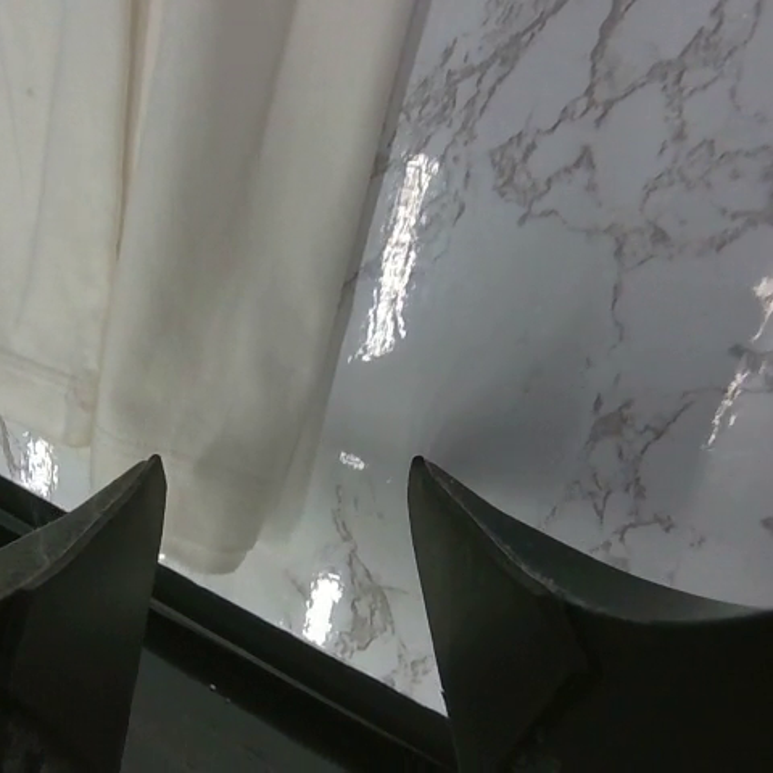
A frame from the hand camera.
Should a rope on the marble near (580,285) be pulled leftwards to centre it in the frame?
Yes.

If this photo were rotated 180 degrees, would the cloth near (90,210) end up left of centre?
No.

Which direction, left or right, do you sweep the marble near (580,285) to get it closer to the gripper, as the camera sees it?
Left.

